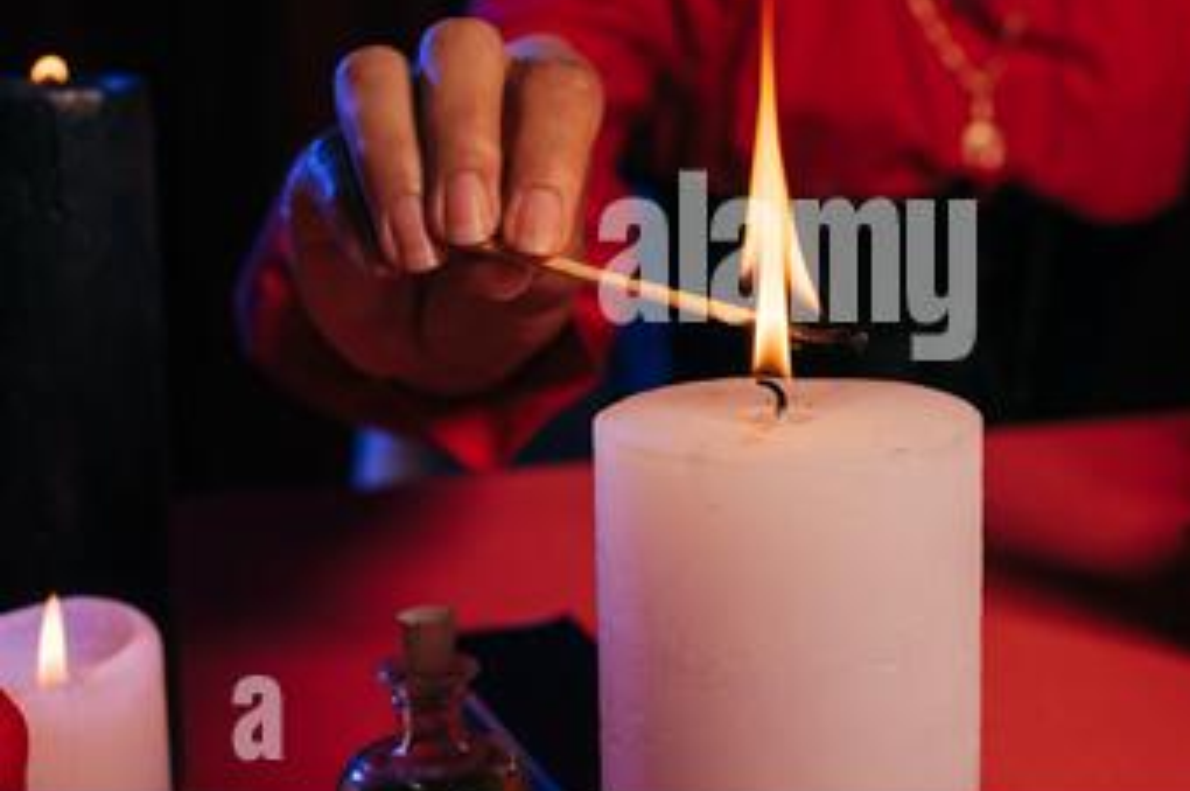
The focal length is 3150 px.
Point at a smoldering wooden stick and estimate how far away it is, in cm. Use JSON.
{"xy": [663, 295], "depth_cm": 59.8}
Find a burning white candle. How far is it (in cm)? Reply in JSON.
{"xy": [785, 572], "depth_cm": 55.9}
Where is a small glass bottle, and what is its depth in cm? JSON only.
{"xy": [432, 726], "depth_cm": 66.6}
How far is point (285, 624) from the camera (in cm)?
95.4
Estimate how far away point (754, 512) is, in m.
0.559
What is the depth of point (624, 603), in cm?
57.5
